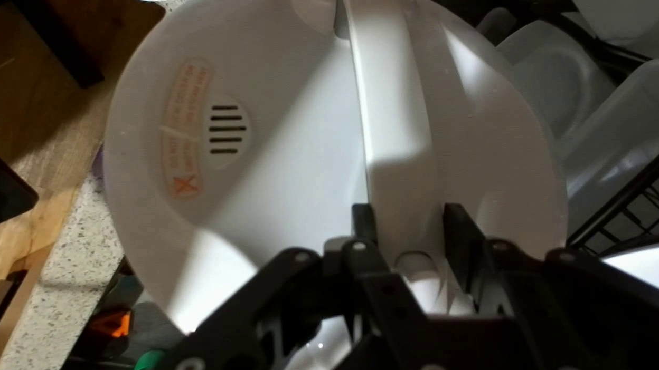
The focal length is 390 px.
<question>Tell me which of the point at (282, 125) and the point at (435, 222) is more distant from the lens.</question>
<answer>The point at (282, 125)</answer>
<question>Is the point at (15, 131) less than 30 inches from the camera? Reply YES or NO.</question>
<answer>NO</answer>
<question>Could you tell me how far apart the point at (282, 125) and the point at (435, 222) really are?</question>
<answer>~4.0 inches</answer>
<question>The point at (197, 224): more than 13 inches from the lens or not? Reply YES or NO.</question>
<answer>NO</answer>
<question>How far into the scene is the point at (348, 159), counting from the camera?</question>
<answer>~7.9 inches</answer>
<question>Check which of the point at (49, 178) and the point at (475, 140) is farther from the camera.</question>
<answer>The point at (49, 178)</answer>
